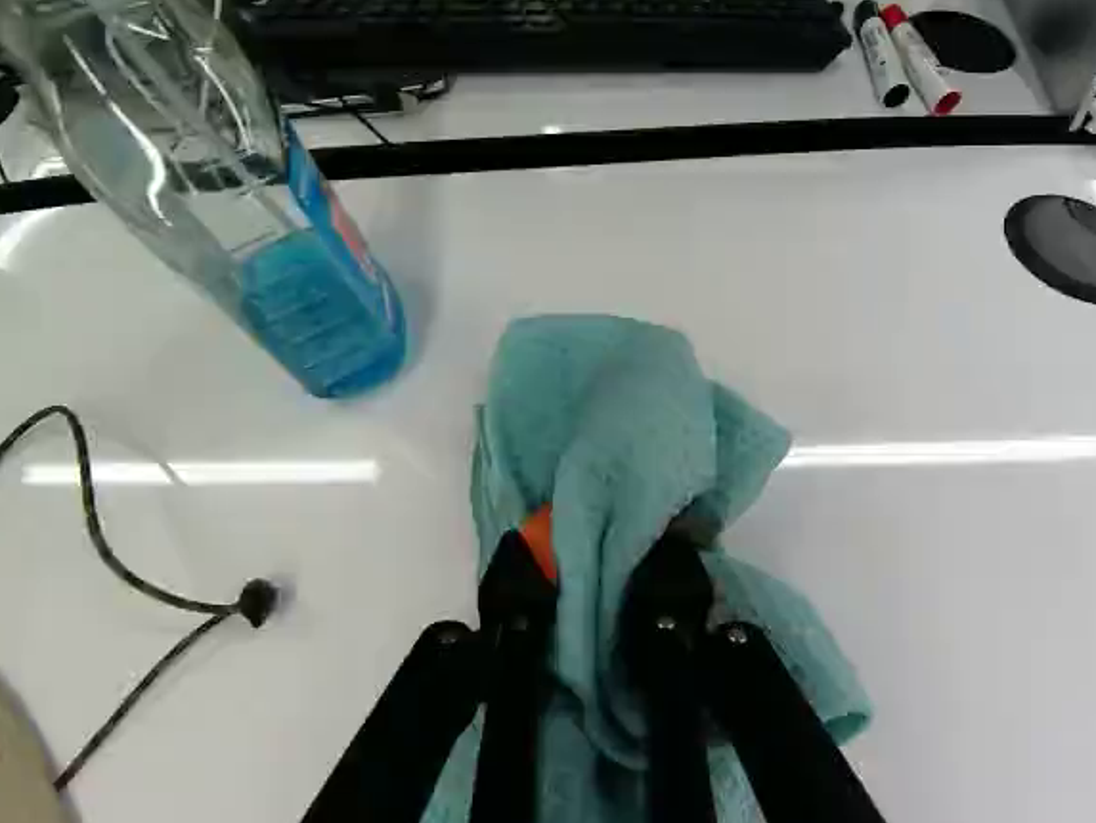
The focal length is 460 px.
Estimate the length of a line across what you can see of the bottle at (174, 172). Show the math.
Actual size ~ 6.1 cm
Edge pixels: (117, 211), (274, 106)
Size in the image = sqrt((274 - 117)**2 + (211 - 106)**2) = 189 px
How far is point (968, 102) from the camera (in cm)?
32.6
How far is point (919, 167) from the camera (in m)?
0.30
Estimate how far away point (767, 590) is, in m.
0.14
